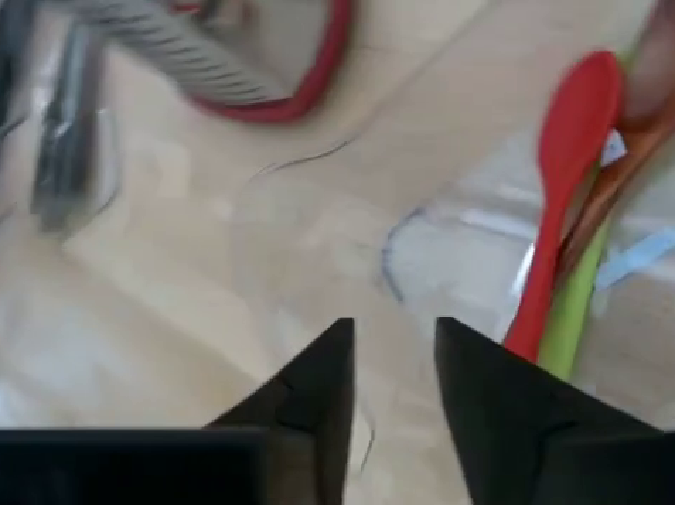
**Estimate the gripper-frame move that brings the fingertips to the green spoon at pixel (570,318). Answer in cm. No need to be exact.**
The fingertips will meet the green spoon at pixel (570,318) after a gripper-frame move of 9 centimeters right, 5 centimeters down and 9 centimeters forward.

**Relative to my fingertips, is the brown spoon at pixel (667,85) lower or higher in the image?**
In the image, the brown spoon at pixel (667,85) appears higher than the fingertips.

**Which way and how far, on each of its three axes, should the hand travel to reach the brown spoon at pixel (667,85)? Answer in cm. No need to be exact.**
Move 12 centimeters right, 6 centimeters up and 10 centimeters forward.

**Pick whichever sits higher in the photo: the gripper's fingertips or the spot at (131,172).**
The spot at (131,172) is higher in the photo.

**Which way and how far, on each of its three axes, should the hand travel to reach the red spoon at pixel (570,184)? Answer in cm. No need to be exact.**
Move 9 centimeters right, 2 centimeters up and 10 centimeters forward.

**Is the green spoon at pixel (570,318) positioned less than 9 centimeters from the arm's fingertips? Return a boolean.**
False

